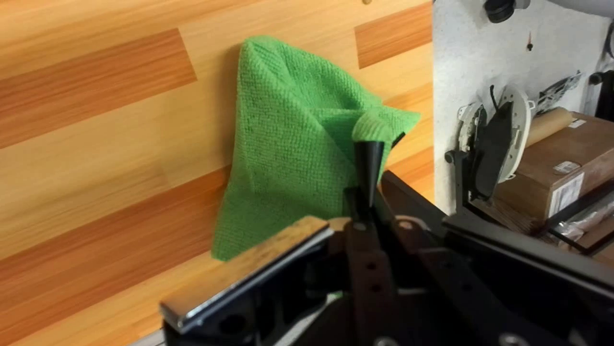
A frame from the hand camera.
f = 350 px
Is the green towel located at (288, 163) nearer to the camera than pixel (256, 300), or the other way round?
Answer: Of the two, pixel (256, 300) and the green towel located at (288, 163), the one nearest the camera is pixel (256, 300).
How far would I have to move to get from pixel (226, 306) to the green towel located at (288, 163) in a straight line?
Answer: The estimated distance from the green towel located at (288, 163) to pixel (226, 306) is 115mm.
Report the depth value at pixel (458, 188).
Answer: Seen from the camera, pixel (458, 188) lies at a depth of 1196mm.
